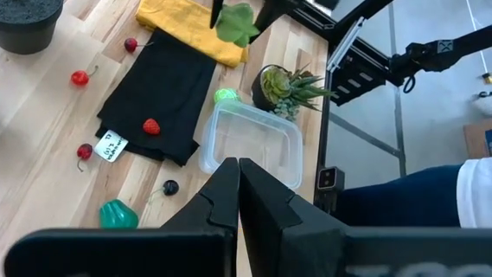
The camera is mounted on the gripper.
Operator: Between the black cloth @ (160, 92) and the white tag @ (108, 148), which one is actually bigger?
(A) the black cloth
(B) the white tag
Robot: (A)
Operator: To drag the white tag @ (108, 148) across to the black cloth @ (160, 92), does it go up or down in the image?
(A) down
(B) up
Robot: (B)
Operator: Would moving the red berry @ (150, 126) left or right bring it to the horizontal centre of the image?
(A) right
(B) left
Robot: (A)
